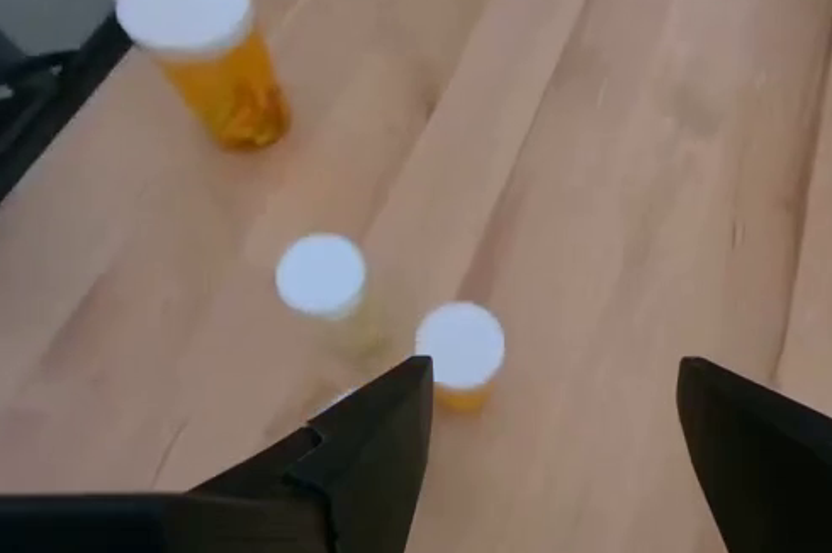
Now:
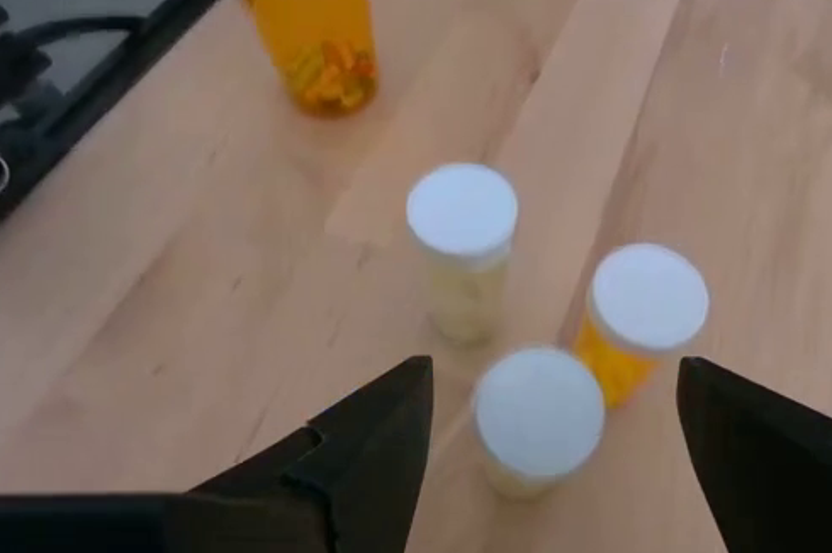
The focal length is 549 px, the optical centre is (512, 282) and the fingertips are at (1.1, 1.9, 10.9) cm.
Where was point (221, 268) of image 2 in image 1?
[151, 291]
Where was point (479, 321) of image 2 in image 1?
[365, 340]
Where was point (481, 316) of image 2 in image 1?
[369, 334]
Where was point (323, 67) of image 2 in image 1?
[236, 108]
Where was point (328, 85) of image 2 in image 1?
[239, 128]
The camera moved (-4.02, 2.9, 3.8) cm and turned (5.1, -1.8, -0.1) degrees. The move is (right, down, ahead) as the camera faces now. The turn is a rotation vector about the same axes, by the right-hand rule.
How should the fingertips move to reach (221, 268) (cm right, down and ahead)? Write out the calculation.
Match in image 1: (151, 291)
Lens distortion: small
With the camera's turn undone = (151, 291) rotated by (-5.1, 1.8, 0.1) degrees = (173, 339)
Parallax in y = 339 - 268 = 71 px
Pixels from centre = 339 - 282 = 57 px
Depth = (focal length * move down - pixels from centre * move ahead) / parallax = (549 * 2.9 - 57 * 3.8) / 71 = (1592.1 - 216.6) / 71 = 1375.5 / 71 = 19.4 cm
Right of the camera = (x - centre x) * depth / focal length = (221 - 512) * 19.4 / 549 = -10.3 cm
Down from the camera = (y - centre y) * depth / focal length = (268 - 282) * 19.4 / 549 = -0.5 cm
From the fingertips = (right, down, depth) - fingertips = (-10.3, -0.5, 19.4) - (1.1, 1.9, 10.9) = (-11.4, -2.4, 8.5) cm
Between the fingers? no
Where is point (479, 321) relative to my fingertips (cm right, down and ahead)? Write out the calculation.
Match in image 1: (365, 340)
Lens distortion: small
With the camera's turn undone = (365, 340) rotated by (-5.1, 1.8, 0.1) degrees = (381, 389)
Parallax in x = 381 - 479 = -98 px
Pixels from centre = 381 - 512 = -131 px
Depth = (focal length * move right - pixels from centre * move ahead) / parallax = (549 * (-4.02) - (-131) * 3.8) / (-98) = (-2206.98 - (-497.8)) / (-98) = -1709.18 / (-98) = 17.4 cm
Right of the camera = (x - centre x) * depth / focal length = (479 - 512) * 17.4 / 549 = -1.0 cm
Down from the camera = (y - centre y) * depth / focal length = (321 - 282) * 17.4 / 549 = 1.2 cm
From the fingertips = (right, down, depth) - fingertips = (-1.0, 1.2, 17.4) - (1.1, 1.9, 10.9) = (-2.1, -0.7, 6.5) cm
Between the fingers? no
